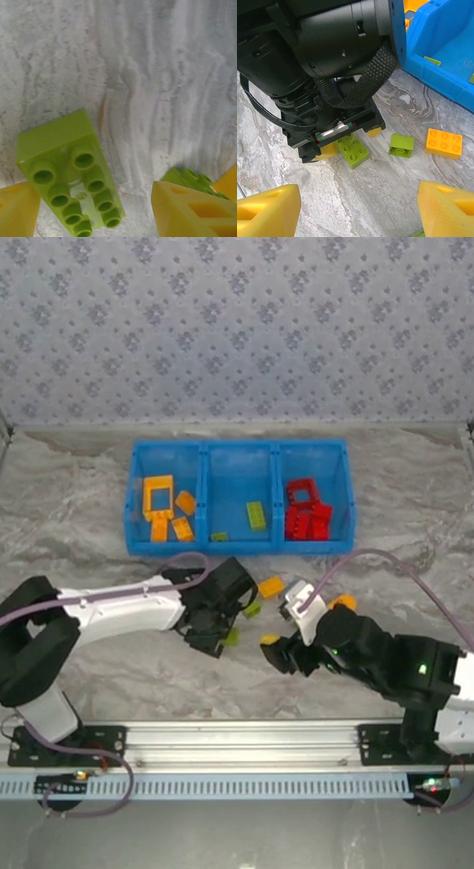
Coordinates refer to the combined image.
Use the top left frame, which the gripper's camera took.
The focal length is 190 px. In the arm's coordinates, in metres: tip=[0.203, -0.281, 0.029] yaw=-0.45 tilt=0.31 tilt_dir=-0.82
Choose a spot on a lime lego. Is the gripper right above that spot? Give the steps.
Lime lego: pixel (64, 163)
Where the gripper would land: (95, 191)
Gap right in the image ≈ -0.014 m
Gap up in the image ≈ 0.027 m
Image right, in the arm's axes = (cos(yaw), sin(yaw)) = (cos(-0.45), sin(-0.45)) = (0.900, -0.435)
Image up, in the arm's axes = (-sin(yaw), cos(yaw)) = (0.435, 0.900)
Move = gap right × image right + gap up × image up = -0.014 × (0.900, -0.435) + 0.027 × (0.435, 0.900) = (-0.001, 0.030) m
Target = tip + move = (0.203, -0.281) + (-0.001, 0.030) = (0.202, -0.251) m
Length of the move = √((-0.001)² + 0.030²) = 0.030 m
Lined up (within 0.02 m)? 0.030 ≥ 0.02, so no
